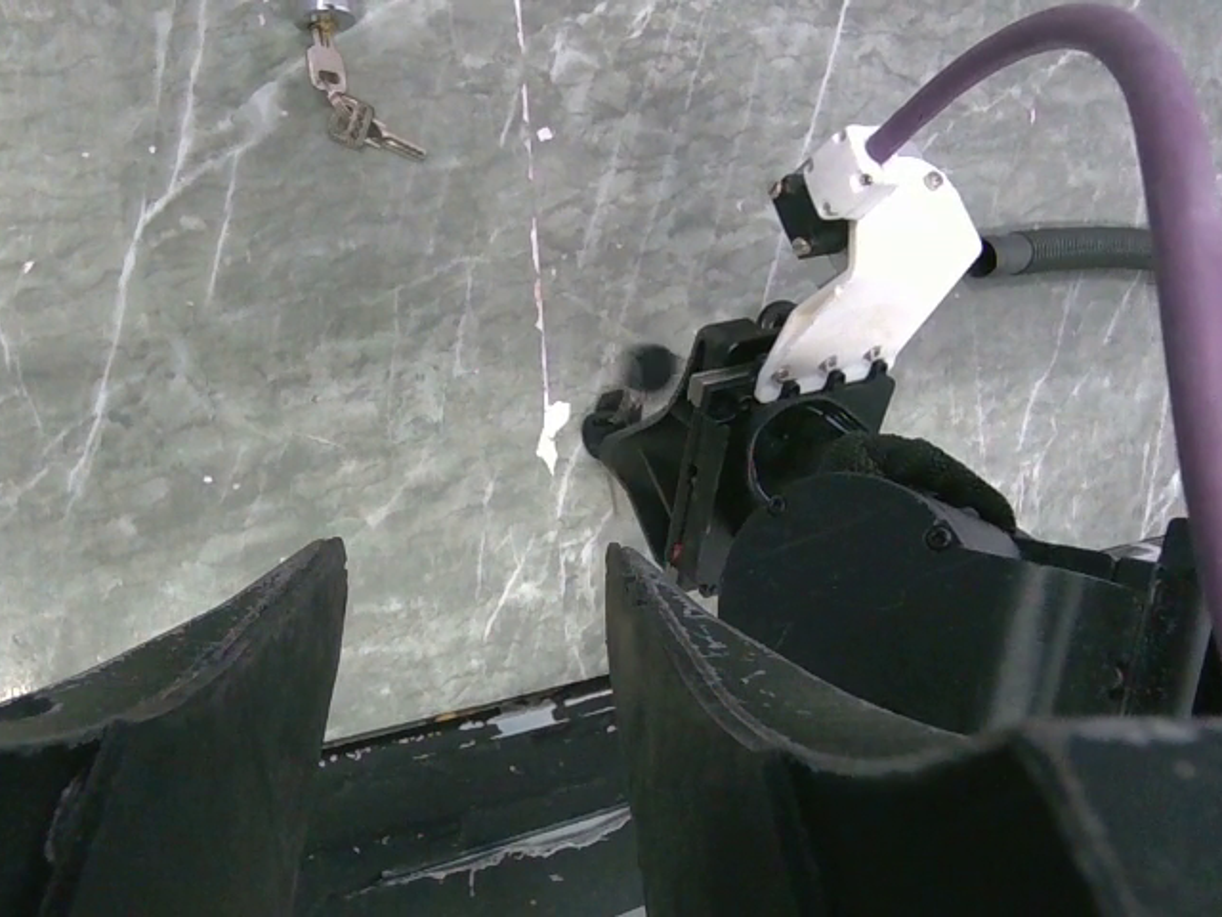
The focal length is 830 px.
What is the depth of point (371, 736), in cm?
36.3
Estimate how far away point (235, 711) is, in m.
0.09
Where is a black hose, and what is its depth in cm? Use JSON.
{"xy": [1079, 247], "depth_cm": 48.6}
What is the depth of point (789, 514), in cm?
17.6
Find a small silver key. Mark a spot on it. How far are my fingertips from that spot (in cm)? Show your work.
Where the fingertips would meet: at (473, 560), depth: about 14.9 cm
Small silver key: at (356, 128), depth: about 33.4 cm
Forward = object depth - fingertip depth = 33.4 - 14.9 = 18.5 cm
Right of the fingertips: about -5.6 cm
Down from the fingertips: about -15.4 cm
Total distance = sqrt(forward^2 + right^2 + down^2) = sqrt(18.5^2 + (-5.6)^2 + (-15.4)^2) = 24.7 cm
